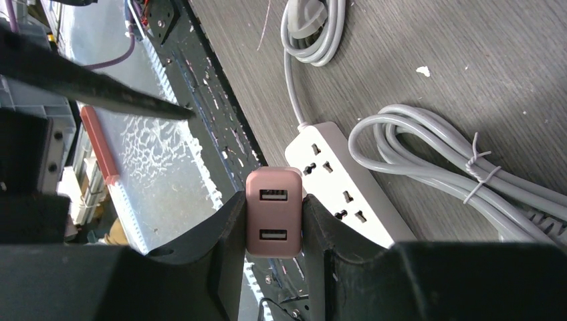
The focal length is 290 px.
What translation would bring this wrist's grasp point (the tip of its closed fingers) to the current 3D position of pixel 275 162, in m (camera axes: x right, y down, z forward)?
(-0.002, -0.019, 0.184)

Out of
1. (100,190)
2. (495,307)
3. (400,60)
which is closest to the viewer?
(495,307)

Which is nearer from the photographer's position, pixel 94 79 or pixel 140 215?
pixel 94 79

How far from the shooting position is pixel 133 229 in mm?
699

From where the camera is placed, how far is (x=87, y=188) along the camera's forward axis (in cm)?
85.2

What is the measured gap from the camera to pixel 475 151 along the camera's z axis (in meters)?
0.182

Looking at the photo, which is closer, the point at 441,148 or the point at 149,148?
the point at 441,148

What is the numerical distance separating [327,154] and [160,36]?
355 mm

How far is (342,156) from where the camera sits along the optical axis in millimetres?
246

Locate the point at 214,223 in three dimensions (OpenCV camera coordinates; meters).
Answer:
(-0.022, 0.020, 0.099)

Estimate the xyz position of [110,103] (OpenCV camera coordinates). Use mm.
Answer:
(-86, -31, 145)

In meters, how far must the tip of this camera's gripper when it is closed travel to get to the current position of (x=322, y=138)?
0.113

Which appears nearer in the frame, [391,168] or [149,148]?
[391,168]

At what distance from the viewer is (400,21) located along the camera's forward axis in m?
0.215

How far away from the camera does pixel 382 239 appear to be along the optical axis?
22.7cm

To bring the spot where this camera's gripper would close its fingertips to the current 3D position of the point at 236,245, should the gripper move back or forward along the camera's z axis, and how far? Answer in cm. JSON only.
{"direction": "back", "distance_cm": 3.8}

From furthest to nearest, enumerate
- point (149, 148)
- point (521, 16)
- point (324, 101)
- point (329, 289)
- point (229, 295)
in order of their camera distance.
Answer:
1. point (149, 148)
2. point (324, 101)
3. point (521, 16)
4. point (229, 295)
5. point (329, 289)

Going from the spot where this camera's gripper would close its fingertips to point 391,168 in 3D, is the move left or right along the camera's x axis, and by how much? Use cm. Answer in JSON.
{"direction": "right", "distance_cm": 8.3}

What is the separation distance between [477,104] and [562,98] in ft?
0.135

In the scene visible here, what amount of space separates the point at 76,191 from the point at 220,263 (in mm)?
1059

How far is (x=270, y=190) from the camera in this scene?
0.428 feet

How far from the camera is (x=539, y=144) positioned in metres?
0.175

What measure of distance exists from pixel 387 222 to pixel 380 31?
152mm

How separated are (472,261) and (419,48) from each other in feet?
0.714

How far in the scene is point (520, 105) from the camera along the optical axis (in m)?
0.178

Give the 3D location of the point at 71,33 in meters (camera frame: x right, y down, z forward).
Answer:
(-0.553, -0.346, 0.759)

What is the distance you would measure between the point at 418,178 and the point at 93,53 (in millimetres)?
759
